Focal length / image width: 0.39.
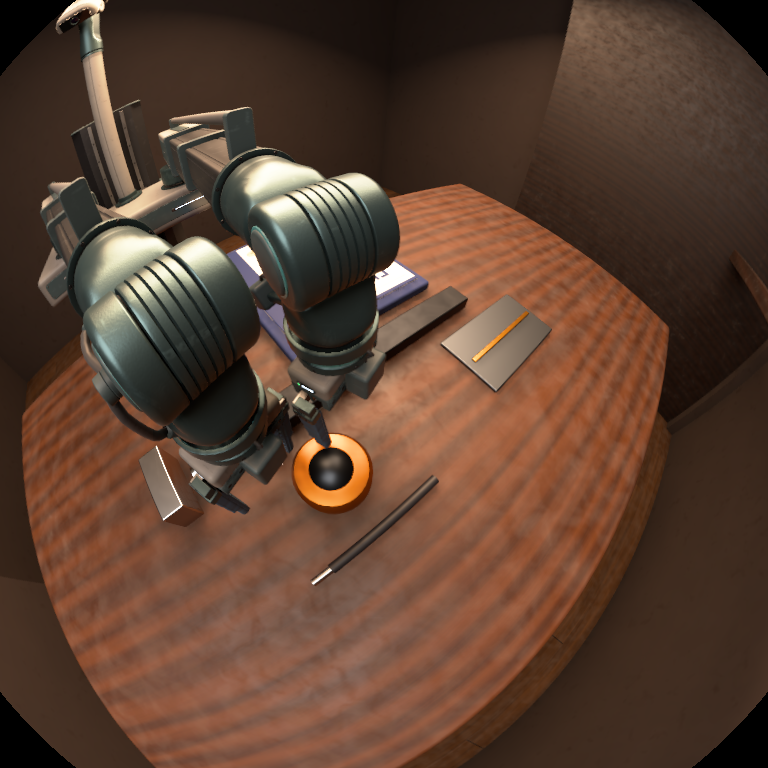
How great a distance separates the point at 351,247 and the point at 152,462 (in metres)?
0.38

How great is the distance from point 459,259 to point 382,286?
0.26 m

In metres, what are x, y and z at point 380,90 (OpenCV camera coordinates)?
(-0.031, -2.575, 1.693)

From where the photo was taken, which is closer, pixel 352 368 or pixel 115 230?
pixel 115 230

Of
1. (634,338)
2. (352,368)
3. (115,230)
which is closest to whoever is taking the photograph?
(115,230)

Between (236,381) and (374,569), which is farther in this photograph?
(374,569)

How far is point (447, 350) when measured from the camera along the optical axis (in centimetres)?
50.3

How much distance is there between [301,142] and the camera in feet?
5.70

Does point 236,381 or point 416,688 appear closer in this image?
point 236,381

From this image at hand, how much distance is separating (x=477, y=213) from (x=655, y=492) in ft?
5.61

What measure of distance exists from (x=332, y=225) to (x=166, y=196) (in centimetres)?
71.1

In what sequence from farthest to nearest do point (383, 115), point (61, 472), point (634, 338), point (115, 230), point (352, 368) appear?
point (383, 115) → point (634, 338) → point (61, 472) → point (352, 368) → point (115, 230)

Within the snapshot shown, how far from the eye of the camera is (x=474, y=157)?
1.74m

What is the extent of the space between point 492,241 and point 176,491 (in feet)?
2.98

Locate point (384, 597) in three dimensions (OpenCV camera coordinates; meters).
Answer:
(0.001, 0.262, 0.299)

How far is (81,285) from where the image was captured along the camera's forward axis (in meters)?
0.09

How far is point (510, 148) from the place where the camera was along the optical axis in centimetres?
149.0

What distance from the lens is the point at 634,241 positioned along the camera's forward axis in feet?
3.42

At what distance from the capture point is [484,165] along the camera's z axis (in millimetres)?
1731

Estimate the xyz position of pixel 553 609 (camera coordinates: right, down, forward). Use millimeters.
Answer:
(239, 318, 284)

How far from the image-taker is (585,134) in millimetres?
875

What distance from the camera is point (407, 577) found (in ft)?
1.03

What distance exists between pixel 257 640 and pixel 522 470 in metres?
0.44
